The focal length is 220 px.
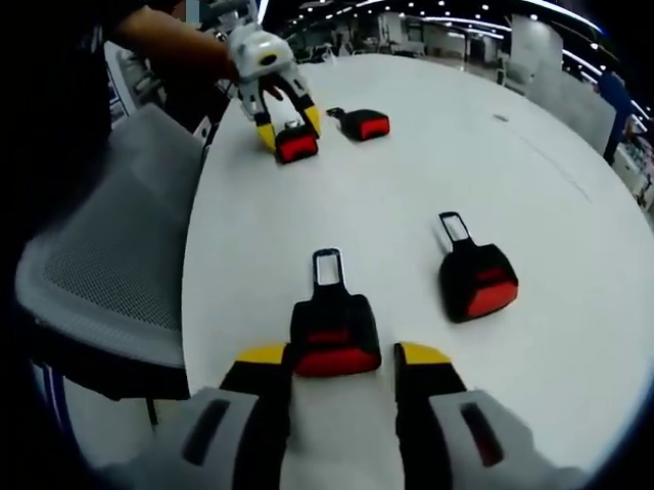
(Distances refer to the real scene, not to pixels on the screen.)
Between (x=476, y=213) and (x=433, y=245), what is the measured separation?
0.063 m

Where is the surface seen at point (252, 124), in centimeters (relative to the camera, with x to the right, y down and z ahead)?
(-18.0, -27.7, 38.8)

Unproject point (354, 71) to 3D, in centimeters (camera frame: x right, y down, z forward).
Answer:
(7.2, -69.9, 62.6)

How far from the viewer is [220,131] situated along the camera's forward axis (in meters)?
0.422

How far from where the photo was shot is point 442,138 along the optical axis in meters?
0.249

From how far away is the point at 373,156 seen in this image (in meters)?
0.236

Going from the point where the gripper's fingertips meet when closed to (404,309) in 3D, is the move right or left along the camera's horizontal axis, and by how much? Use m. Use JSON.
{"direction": "right", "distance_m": 0.041}

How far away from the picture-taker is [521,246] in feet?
0.464

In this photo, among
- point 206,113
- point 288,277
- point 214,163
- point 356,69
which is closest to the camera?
point 288,277

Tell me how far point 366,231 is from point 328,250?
3.6 cm

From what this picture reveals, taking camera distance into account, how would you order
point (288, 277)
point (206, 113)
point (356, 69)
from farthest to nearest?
point (206, 113)
point (356, 69)
point (288, 277)

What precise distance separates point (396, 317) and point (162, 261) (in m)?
0.248

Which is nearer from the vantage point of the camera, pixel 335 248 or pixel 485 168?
pixel 335 248

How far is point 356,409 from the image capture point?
0.103 metres

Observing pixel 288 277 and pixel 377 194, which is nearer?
pixel 288 277

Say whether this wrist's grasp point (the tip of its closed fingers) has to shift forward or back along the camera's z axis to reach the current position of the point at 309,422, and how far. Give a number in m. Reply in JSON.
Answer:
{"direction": "back", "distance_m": 0.025}

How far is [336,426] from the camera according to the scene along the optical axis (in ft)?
0.321

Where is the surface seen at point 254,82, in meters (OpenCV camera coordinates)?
(-0.114, -0.239, 0.221)

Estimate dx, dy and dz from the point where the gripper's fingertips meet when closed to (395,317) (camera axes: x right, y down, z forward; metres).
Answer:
(0.035, -0.018, 0.007)

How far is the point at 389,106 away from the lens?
1.100ft

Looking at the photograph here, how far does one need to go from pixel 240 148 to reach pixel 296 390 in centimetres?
36.2

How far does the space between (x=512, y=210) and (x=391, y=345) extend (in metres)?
0.182

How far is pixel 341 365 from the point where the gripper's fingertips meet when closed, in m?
0.022

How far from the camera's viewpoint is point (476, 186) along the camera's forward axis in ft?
0.618

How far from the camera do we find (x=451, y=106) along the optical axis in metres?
0.328

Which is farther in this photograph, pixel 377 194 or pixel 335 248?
pixel 377 194

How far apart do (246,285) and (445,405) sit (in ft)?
0.515
